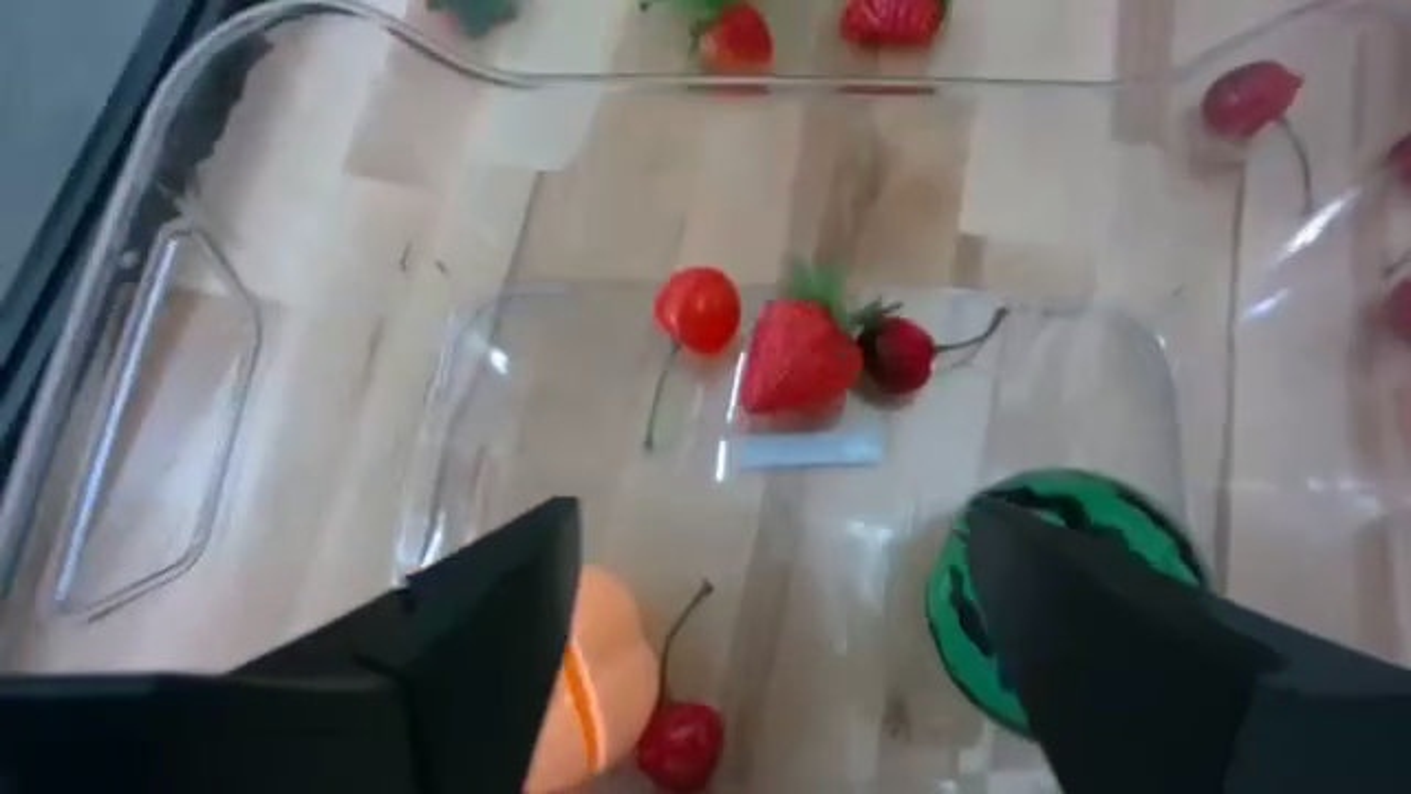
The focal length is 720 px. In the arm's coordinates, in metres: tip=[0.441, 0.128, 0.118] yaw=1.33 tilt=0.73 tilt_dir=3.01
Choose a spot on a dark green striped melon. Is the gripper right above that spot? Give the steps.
Dark green striped melon: pixel (1081, 499)
Going straight down, the gripper lands at: (782, 604)
Gap right in the picture ≈ 0.065 m
Gap up in the picture ≈ 0.016 m
Picture right, in the arm's axes = (cos(yaw), sin(yaw)) = (cos(1.33), sin(1.33)) = (0.238, 0.971)
Picture up, in the arm's axes = (-sin(yaw), cos(yaw)) = (-0.971, 0.238)
Move = gap right · picture right + gap up · picture up = 0.065 · (0.238, 0.971) + 0.016 · (-0.971, 0.238) = (0.000, 0.067) m
Target = tip + move = (0.441, 0.128) + (0.000, 0.067) = (0.441, 0.195) m
Distance to move = √(0.000² + 0.067²) = 0.067 m
Lined up (within 0.02 m)? 0.067 ≥ 0.02, so no
